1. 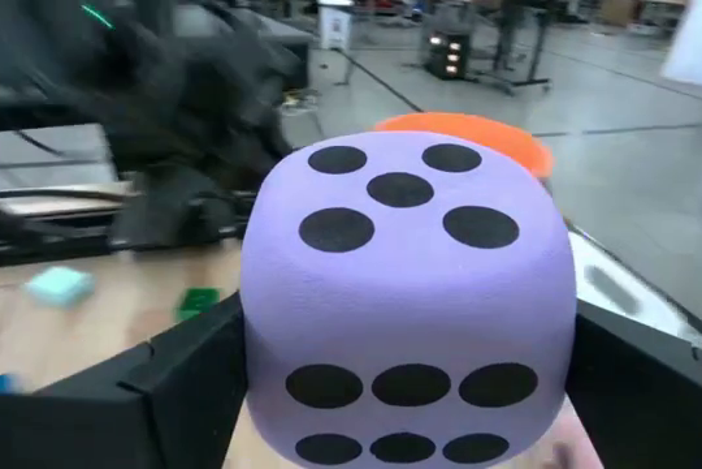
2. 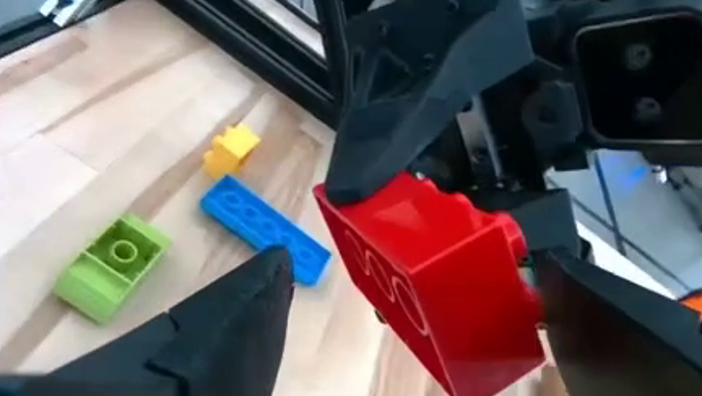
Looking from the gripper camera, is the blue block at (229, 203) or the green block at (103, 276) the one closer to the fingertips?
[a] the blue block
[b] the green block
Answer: [b]
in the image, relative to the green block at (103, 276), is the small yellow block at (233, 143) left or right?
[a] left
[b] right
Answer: [b]
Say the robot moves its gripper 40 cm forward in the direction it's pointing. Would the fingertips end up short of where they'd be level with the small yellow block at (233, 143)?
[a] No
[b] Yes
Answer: [a]
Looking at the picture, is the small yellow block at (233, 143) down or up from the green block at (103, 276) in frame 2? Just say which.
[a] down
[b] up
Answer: [b]
